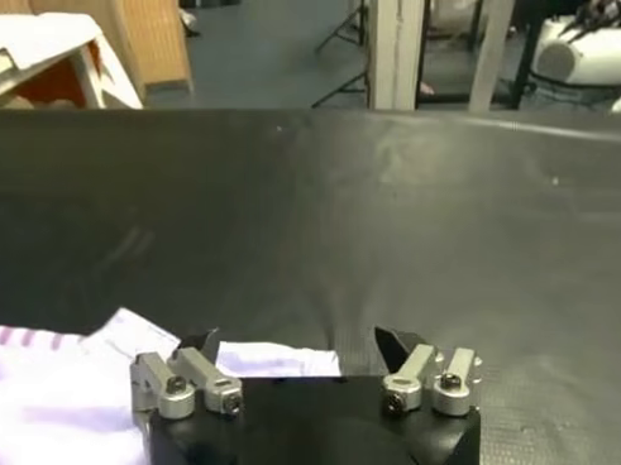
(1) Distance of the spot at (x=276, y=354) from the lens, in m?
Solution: Approximately 0.275 m.
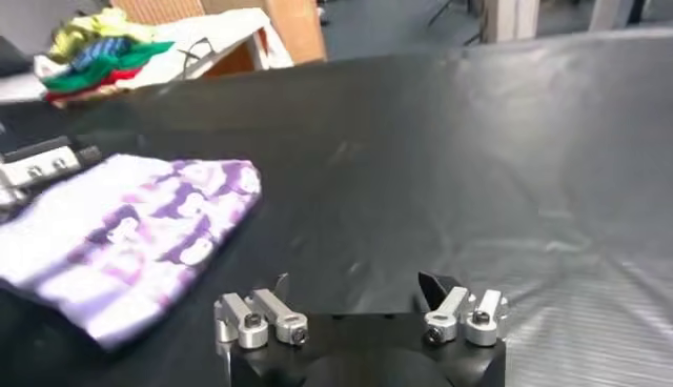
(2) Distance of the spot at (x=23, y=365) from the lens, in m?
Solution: Approximately 0.211 m.
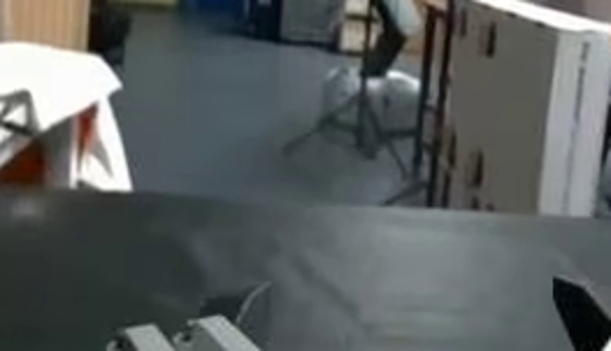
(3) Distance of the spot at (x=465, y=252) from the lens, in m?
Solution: Approximately 0.551 m.
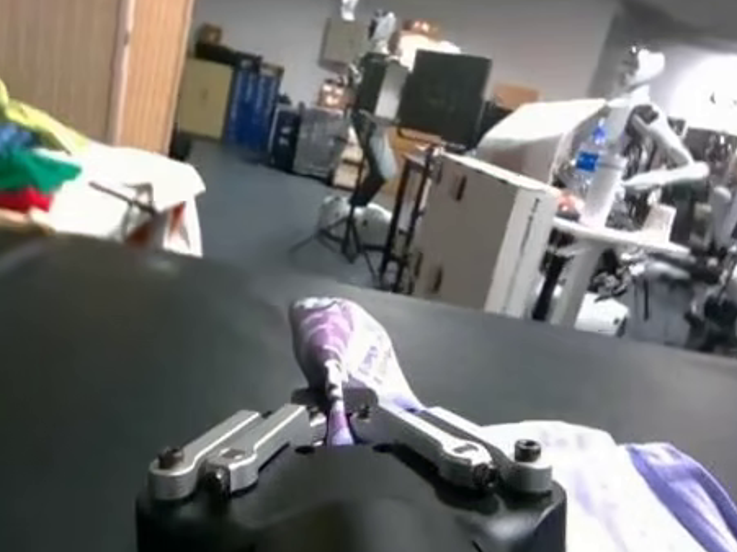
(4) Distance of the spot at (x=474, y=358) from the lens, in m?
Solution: Approximately 0.502 m.
